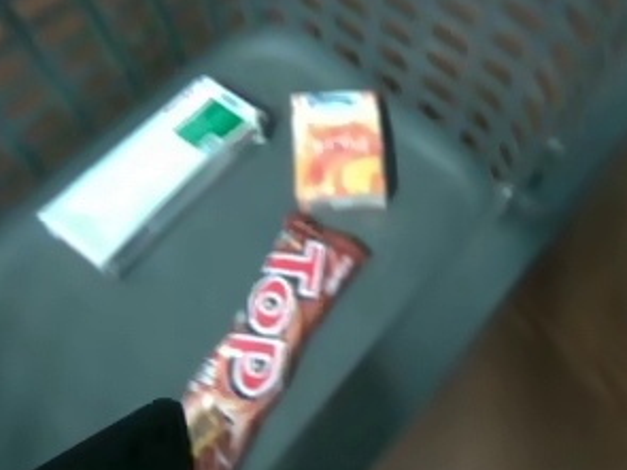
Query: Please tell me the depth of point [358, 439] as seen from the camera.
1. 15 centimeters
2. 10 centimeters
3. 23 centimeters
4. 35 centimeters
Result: 1
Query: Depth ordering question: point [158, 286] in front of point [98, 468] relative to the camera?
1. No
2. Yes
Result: 1
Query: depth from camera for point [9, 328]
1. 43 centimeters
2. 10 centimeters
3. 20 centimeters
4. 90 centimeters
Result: 1
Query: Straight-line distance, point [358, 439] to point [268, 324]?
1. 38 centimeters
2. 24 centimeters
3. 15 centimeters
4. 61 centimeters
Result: 2
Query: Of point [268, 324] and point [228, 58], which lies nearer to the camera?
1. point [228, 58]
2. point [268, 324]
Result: 2
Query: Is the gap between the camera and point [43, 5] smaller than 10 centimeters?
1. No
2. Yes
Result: 1
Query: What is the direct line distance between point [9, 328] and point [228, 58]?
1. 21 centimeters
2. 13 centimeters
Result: 1
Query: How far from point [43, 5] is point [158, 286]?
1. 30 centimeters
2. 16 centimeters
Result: 2
